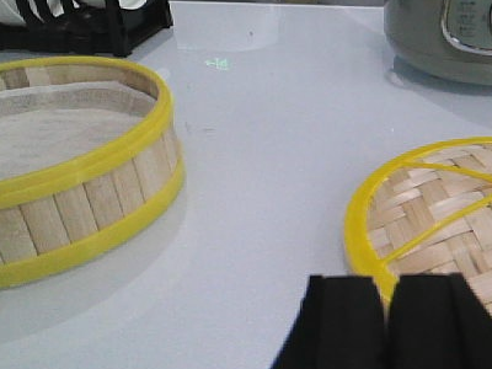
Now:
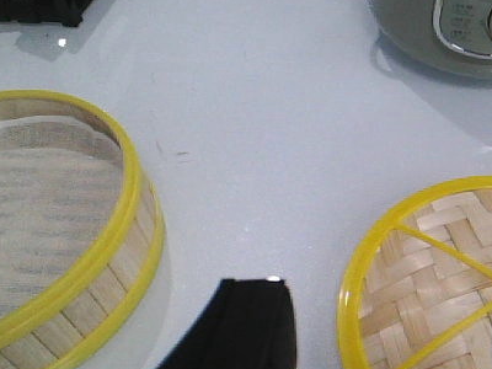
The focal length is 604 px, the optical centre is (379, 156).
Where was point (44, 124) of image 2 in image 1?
[90, 89]
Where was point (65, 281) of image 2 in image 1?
[94, 154]
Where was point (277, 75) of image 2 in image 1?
[300, 87]
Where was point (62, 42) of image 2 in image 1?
hidden
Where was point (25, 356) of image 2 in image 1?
[43, 224]
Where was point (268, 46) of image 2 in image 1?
[294, 70]
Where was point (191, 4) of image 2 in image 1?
[228, 47]
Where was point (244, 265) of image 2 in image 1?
[257, 199]
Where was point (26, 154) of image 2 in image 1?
[69, 112]
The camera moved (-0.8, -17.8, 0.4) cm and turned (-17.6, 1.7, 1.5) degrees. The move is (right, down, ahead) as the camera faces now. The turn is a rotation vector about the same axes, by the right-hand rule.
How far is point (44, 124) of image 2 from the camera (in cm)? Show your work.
Same point in image 1: (90, 89)
Lens distortion: small
Corrected for the turn = (90, 89) rotated by (17.6, -1.7, -1.5) degrees = (37, -106)
Disparity in y = -106 − 124 = -230 px
Pixels from centre = -106 − 156 = -262 px
Depth = (focal length × move down − pixels from centre × move ahead) ÷ disparity = (604 × (-17.8) − (-262) × 0.4) ÷ (-230) = (-10751.2 − (-104.8)) ÷ (-230) = -10646.4 ÷ (-230) = 46.3 cm
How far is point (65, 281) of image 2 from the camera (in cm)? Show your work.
Same point in image 1: (94, 154)
Lens distortion: small
Corrected for the turn = (94, 154) rotated by (17.6, -1.7, -1.5) degrees = (55, -31)
Disparity in y = -31 − 281 = -312 px
Pixels from centre = -31 − 156 = -187 px
Depth = (focal length × move down − pixels from centre × move ahead) ÷ disparity = (604 × (-17.8) − (-187) × 0.4) ÷ (-312) = (-10751.2 − (-74.8)) ÷ (-312) = -10676.4 ÷ (-312) = 34.2 cm
